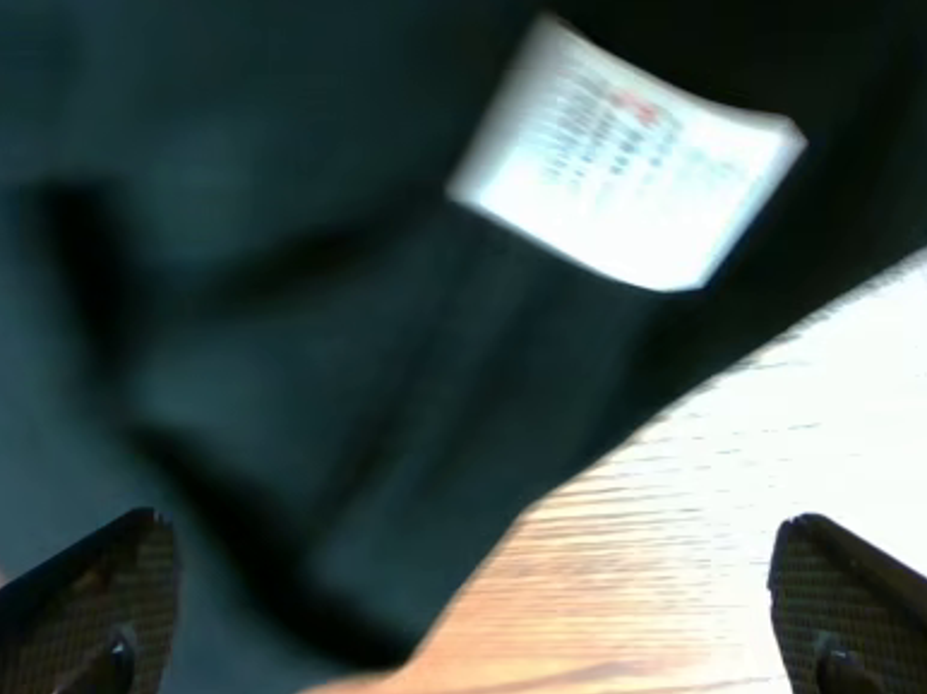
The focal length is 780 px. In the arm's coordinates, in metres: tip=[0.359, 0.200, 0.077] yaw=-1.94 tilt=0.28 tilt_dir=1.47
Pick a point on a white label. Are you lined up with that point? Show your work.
White label: pixel (628, 171)
Going straight down, the gripper lands at: (579, 254)
Offset right in the picture ≈ 0.009 m
Offset up in the picture ≈ 0.019 m
Picture right, in the arm's axes = (cos(yaw), sin(yaw)) = (cos(-1.94), sin(-1.94)) = (-0.361, -0.933)
Picture up, in the arm's axes = (-sin(yaw), cos(yaw)) = (0.933, -0.361)
Move = offset right × picture right + offset up × picture up = 0.009 × (-0.361, -0.933) + 0.019 × (0.933, -0.361) = (0.014, -0.015) m
Goal = tip + move = (0.359, 0.200) + (0.014, -0.015) = (0.373, 0.185) m
Length of the move = √(0.014² + (-0.015)²) = 0.021 m
Lined up (within 0.02 m)? 0.021 ≥ 0.02, so no
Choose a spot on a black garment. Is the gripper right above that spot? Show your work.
Black garment: pixel (109, 63)
Going straight down, the gripper lands at: (579, 254)
Offset right in the picture ≈ -0.107 m
Offset up in the picture ≈ 0.034 m
Picture right, in the arm's axes = (cos(yaw), sin(yaw)) = (cos(-1.94), sin(-1.94)) = (-0.361, -0.933)
Picture up, in the arm's axes = (-sin(yaw), cos(yaw)) = (0.933, -0.361)
Move = offset right × picture right + offset up × picture up = -0.107 × (-0.361, -0.933) + 0.034 × (0.933, -0.361) = (0.070, 0.088) m
Goal = tip + move = (0.359, 0.200) + (0.070, 0.088) = (0.429, 0.288) m
Length of the move = √(0.070² + 0.088²) = 0.112 m
Lined up (within 0.02 m)? 0.112 ≥ 0.02, so no
